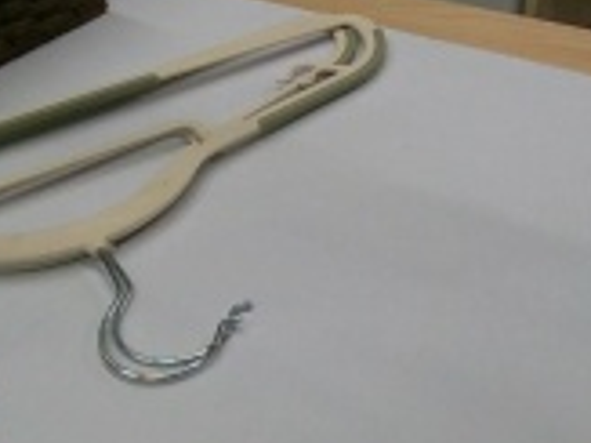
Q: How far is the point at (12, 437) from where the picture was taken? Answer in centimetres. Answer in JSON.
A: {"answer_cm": 25.9}
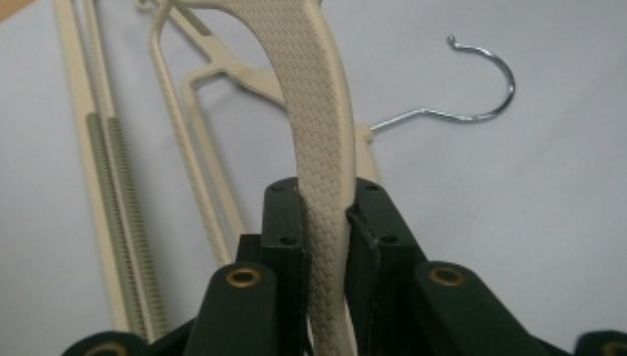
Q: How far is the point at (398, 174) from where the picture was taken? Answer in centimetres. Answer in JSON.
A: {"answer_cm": 18.9}
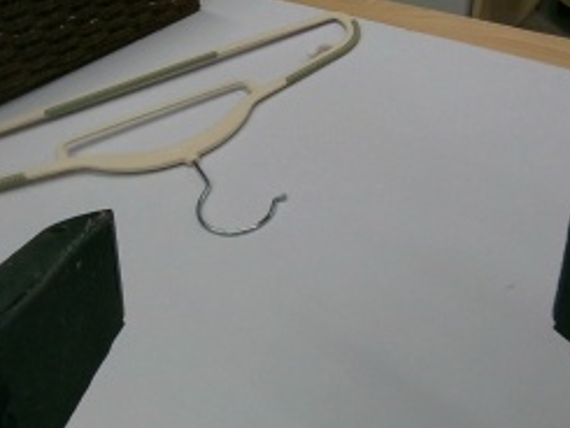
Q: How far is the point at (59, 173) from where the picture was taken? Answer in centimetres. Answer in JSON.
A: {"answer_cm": 34.2}
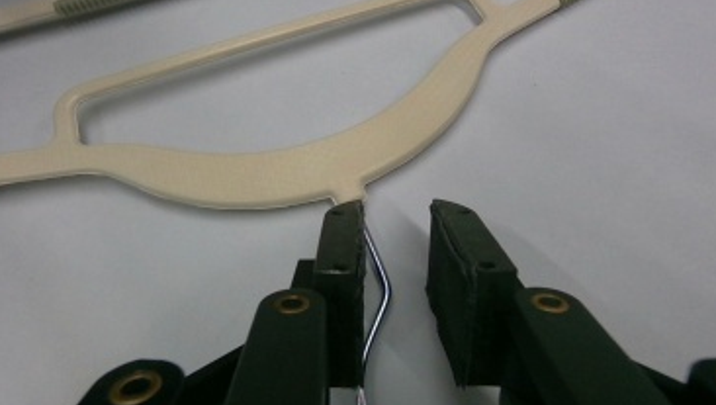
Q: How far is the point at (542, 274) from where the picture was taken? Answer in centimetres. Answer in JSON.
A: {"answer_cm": 10.7}
